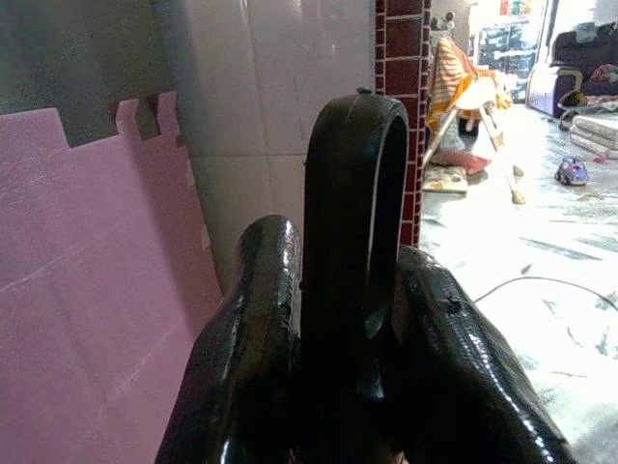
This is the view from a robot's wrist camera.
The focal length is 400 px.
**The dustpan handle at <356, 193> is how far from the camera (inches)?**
2.4 inches.

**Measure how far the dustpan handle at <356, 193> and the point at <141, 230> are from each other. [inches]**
17.3 inches.

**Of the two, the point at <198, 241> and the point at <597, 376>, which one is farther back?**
The point at <597, 376>.

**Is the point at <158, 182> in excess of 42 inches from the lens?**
No.

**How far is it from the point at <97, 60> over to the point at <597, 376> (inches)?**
53.0 inches.

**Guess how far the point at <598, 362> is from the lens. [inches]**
44.5 inches.

